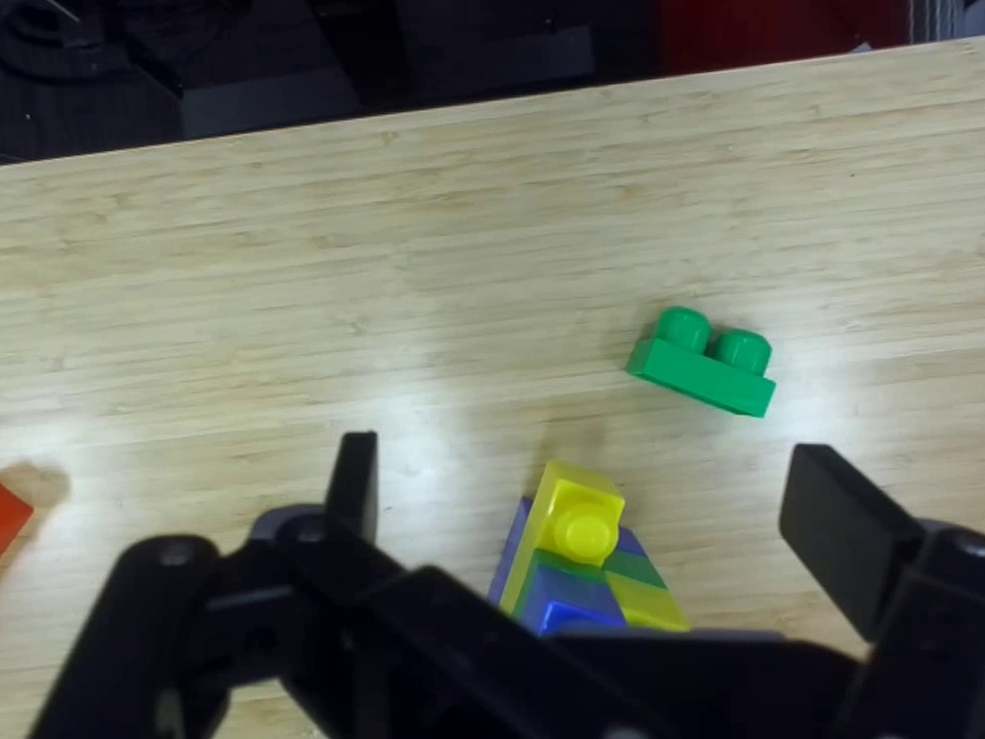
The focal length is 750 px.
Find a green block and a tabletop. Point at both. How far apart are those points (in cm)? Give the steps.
Green block: pixel (702, 374), depth: about 37.5 cm
Tabletop: pixel (206, 309), depth: about 40.8 cm
Difference in the image plane: about 26.0 cm
Depth difference = 40.8 - 37.5 = 3.3 cm
Straight-line distance = sqrt(difference in the image plane^2 + depth difference^2) = sqrt(26.0^2 + 3.3^2) = 26.2 cm
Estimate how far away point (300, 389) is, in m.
0.41
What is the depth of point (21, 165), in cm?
40.0
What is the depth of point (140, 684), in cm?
8.3
